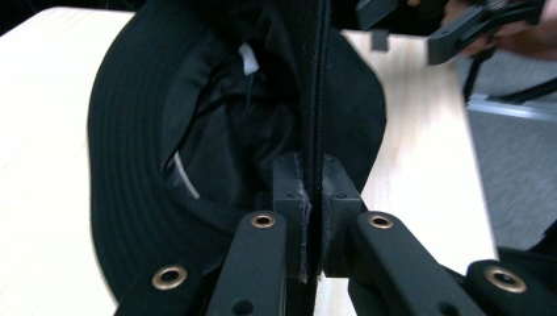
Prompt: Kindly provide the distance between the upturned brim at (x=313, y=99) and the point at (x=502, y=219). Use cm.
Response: about 115.8 cm

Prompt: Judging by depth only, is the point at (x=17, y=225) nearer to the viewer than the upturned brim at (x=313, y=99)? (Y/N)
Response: N

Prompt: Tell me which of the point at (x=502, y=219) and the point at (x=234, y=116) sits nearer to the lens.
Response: the point at (x=234, y=116)

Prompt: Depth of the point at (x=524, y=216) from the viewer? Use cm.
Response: about 95.3 cm

